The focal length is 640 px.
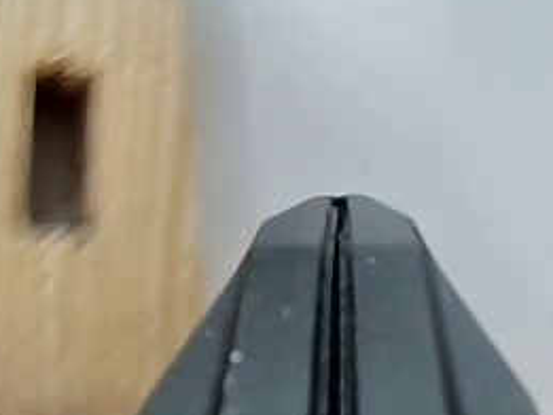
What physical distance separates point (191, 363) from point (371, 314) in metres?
0.02

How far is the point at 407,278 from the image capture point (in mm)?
72

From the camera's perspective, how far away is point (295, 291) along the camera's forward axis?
73mm

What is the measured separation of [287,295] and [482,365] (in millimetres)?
22

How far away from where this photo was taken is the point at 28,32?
5.50 inches

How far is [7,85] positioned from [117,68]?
2.1cm

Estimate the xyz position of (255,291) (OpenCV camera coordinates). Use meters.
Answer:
(-0.002, 0.009, 0.073)

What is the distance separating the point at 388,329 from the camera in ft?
0.22

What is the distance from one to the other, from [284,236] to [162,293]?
5.0 centimetres

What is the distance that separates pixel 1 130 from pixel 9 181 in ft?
0.04

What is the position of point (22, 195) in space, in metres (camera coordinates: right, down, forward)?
(-0.047, -0.002, 0.128)

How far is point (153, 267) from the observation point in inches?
5.01

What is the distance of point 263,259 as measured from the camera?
3.06 inches

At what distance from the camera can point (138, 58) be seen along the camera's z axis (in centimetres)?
14.3

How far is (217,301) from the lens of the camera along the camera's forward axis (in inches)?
2.92

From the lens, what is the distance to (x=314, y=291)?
7.3cm

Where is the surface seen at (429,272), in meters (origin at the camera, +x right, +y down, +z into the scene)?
(0.017, 0.007, 0.072)
